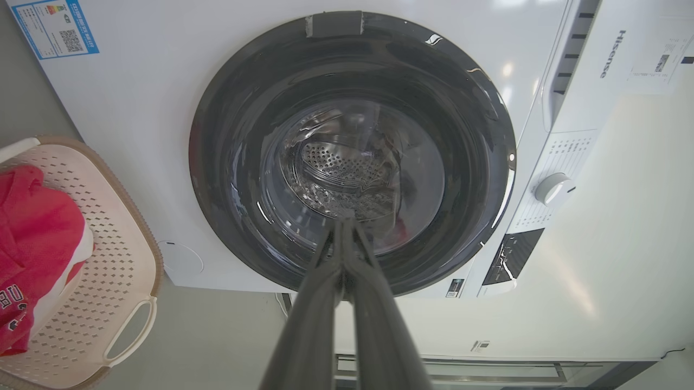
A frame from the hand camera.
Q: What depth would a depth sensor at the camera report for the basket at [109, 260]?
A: 43.9 cm
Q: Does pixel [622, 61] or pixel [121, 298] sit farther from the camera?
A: pixel [121, 298]
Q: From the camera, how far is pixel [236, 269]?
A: 58.4 cm
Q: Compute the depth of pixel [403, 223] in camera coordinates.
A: 48.1 cm
